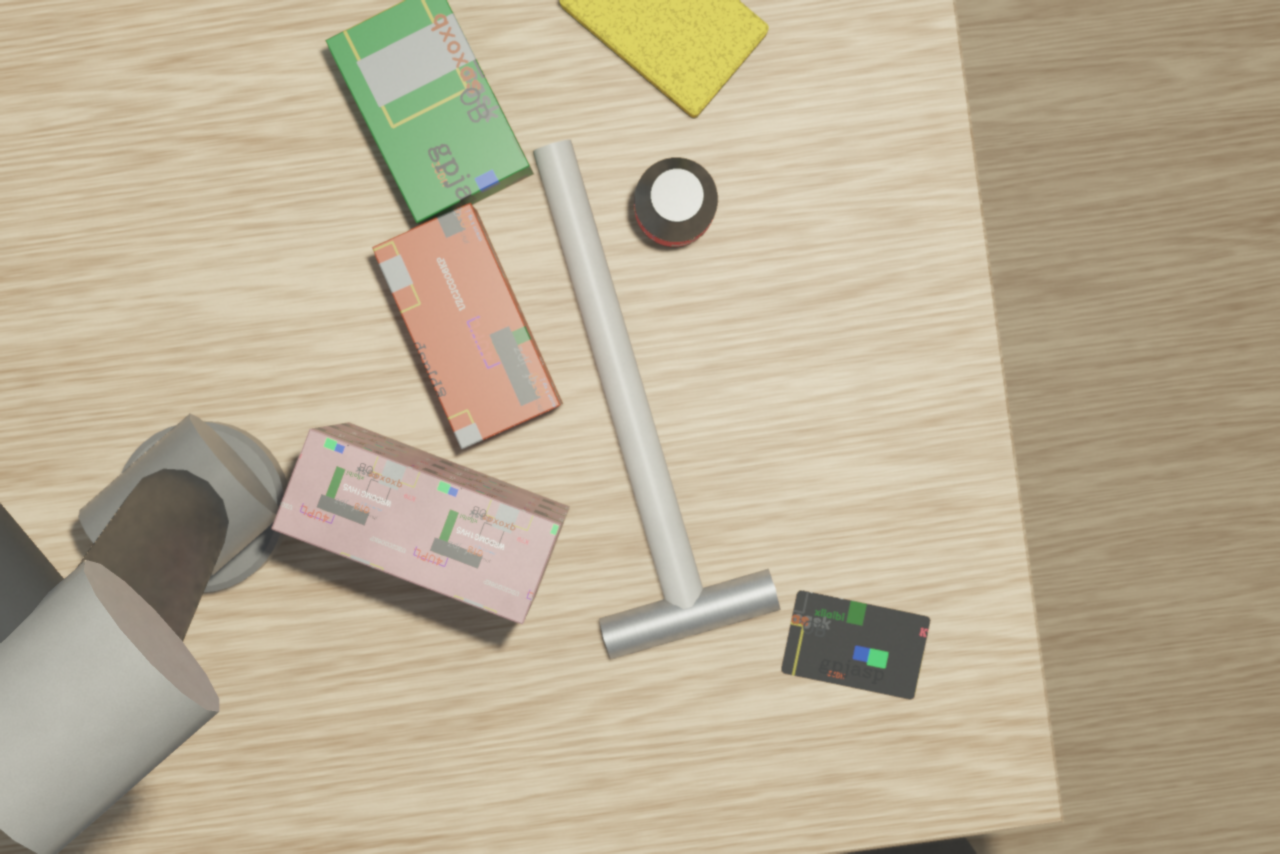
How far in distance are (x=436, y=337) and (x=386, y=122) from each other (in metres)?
0.132

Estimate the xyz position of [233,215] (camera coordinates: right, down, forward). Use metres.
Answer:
(-0.254, -0.132, 1.723)

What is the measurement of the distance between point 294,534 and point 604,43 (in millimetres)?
391

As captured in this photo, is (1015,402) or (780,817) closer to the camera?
(780,817)

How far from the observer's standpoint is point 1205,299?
253.9 cm

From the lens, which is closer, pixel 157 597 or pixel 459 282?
pixel 157 597

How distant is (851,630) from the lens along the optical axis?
5.668 ft

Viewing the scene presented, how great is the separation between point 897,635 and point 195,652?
1.444 feet

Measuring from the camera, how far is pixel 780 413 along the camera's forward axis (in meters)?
1.726

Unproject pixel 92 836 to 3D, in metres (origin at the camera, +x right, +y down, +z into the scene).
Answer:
(-0.344, 0.257, 1.731)

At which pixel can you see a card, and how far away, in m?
(855, 644), 1.728 m

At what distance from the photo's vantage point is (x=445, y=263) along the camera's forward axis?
5.417 feet

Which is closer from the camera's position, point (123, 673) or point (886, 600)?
point (123, 673)

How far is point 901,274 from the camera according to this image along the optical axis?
172.4cm

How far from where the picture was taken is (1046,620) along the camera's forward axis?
2545 mm

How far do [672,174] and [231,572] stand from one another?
1.212 ft

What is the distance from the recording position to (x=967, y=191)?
67.84 inches

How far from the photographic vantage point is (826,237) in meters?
1.724
